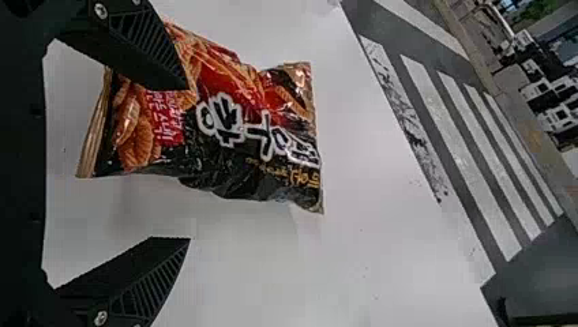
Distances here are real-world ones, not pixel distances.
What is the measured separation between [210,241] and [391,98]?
98.65 inches

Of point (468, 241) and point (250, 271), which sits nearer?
point (250, 271)

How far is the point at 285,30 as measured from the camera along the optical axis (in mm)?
463

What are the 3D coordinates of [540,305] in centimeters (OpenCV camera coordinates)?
(208.0, 121.3, 247.9)

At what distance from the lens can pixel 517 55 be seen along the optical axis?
6727 millimetres

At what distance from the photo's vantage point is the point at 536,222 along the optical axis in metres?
3.459

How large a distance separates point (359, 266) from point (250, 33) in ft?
1.086

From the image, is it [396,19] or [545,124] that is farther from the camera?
[545,124]

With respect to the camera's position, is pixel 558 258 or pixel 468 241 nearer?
pixel 468 241

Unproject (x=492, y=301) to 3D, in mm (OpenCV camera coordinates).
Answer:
(1366, 960, 2013)

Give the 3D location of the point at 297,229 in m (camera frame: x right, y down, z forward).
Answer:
(0.004, 0.069, 0.304)

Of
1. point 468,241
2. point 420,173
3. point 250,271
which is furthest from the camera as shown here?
point 468,241

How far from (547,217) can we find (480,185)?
1923 millimetres

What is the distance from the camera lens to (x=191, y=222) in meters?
0.253

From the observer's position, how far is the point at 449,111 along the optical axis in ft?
10.932

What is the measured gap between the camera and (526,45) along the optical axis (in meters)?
6.918

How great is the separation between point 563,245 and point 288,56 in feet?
16.151

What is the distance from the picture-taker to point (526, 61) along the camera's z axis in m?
6.973

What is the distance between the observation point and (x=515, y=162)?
418.7 centimetres

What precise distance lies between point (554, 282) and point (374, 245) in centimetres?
374.4

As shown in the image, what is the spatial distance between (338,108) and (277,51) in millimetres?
124

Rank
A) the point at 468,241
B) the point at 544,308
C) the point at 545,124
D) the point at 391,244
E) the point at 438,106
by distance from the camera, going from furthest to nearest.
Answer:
the point at 545,124, the point at 438,106, the point at 544,308, the point at 468,241, the point at 391,244

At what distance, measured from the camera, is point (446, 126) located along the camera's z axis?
9.989 feet
